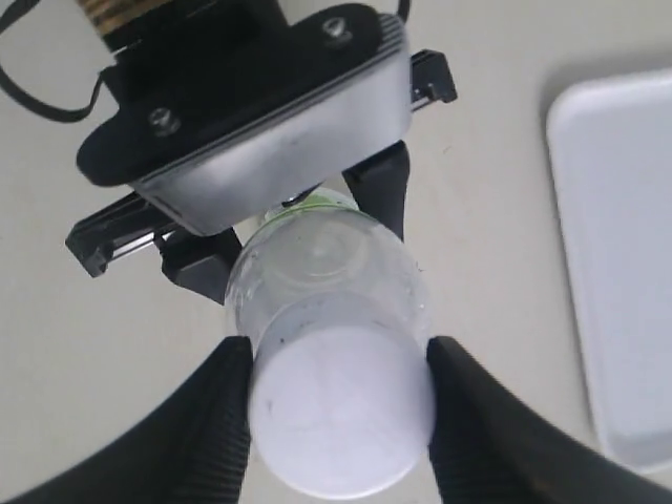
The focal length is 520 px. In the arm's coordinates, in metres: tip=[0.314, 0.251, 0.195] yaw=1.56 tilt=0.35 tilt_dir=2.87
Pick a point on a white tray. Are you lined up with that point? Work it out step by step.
White tray: pixel (610, 126)
Where the gripper would land: (299, 276)
Offset right in the picture ≈ 0.215 m
Offset up in the picture ≈ 0.106 m
Picture right, in the arm's axes = (cos(yaw), sin(yaw)) = (cos(1.56), sin(1.56)) = (0.011, 1.000)
Picture up, in the arm's axes = (-sin(yaw), cos(yaw)) = (-1.000, 0.011)
Move = offset right × picture right + offset up × picture up = 0.215 × (0.011, 1.000) + 0.106 × (-1.000, 0.011) = (-0.104, 0.216) m
Target = tip + move = (0.314, 0.251) + (-0.104, 0.216) = (0.210, 0.467) m
Length of the move = √((-0.104)² + 0.216²) = 0.240 m
Lined up (within 0.02 m)? 0.240 ≥ 0.02, so no
